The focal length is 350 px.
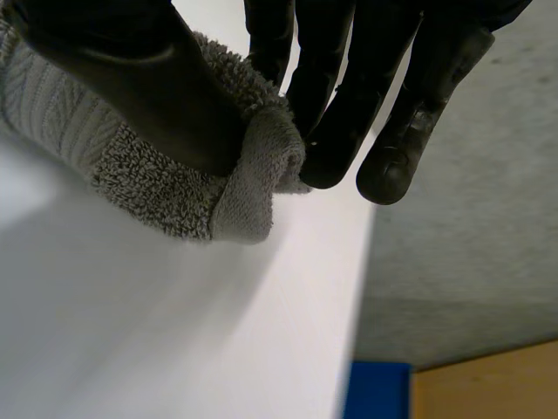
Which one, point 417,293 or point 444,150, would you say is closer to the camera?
point 444,150

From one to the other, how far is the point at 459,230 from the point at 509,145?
0.593 feet

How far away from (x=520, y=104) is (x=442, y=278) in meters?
0.379

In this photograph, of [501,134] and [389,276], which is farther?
[389,276]

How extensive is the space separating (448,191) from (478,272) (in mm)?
200

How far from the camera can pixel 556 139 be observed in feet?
1.770

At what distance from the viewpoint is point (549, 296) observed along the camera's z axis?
67.5 cm

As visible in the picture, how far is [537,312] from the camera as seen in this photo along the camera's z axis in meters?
0.703

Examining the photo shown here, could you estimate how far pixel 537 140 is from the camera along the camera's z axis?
0.548m

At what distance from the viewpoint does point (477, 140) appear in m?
0.577

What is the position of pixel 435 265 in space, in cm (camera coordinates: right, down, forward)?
(33.9, 12.5, 72.6)

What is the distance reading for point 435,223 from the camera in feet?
2.214

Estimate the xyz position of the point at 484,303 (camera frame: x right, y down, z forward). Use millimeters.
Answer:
(450, 209, 736)

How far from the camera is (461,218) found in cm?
65.3

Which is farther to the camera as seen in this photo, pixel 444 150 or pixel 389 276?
pixel 389 276

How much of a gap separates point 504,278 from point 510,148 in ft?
0.920

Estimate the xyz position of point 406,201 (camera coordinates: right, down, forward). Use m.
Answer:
(0.256, -0.011, 0.671)

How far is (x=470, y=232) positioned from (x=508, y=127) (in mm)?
209

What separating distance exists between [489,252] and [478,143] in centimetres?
23.1

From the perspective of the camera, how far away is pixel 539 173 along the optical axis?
571 millimetres

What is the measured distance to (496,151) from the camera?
57.6 centimetres
